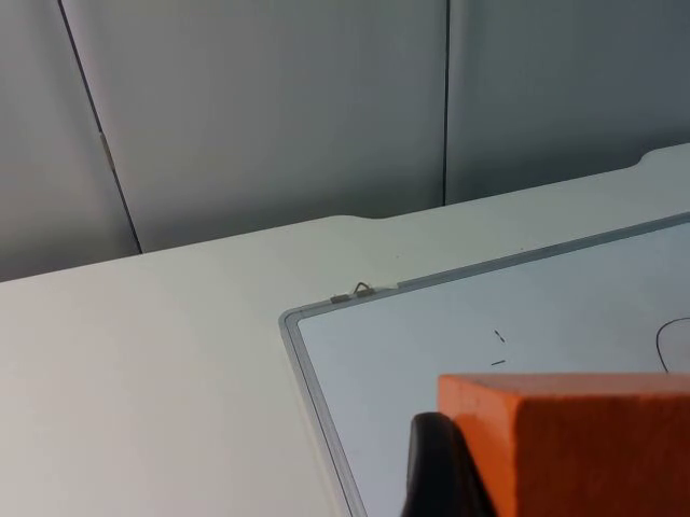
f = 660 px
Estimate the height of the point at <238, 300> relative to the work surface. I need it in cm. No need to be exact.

0

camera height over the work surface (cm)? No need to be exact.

41

